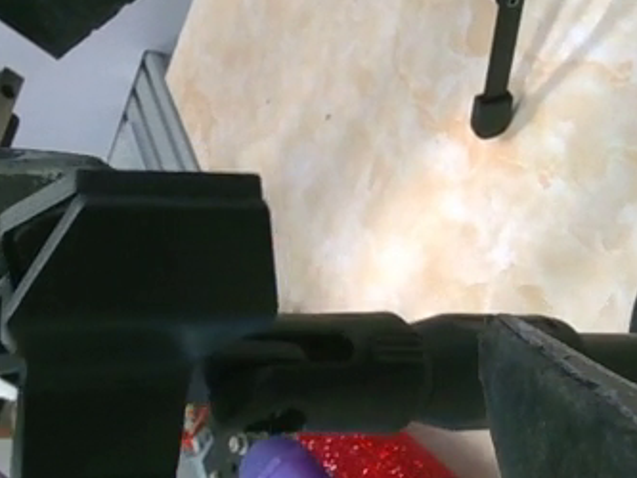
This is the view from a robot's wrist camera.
### Estimate the camera's range to point x=161, y=121.
0.707 metres

### Depth to point x=64, y=316, please.
0.103 metres

### camera distance: point x=481, y=100 less than point x=615, y=348? True or false?
false

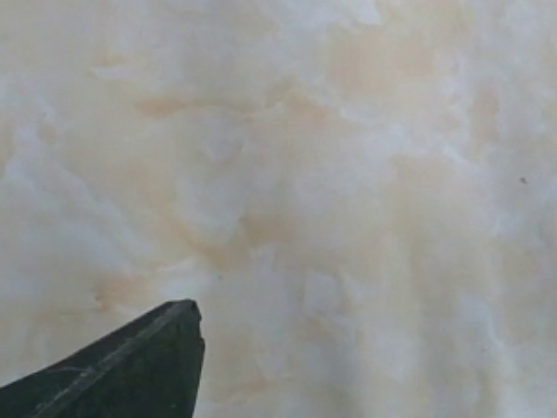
### Estimate the camera's range to point x=28, y=391.
0.105 metres

### Depth to point x=8, y=337, please.
0.269 metres

### camera distance: point x=541, y=31 less than point x=13, y=62? True or false?
false

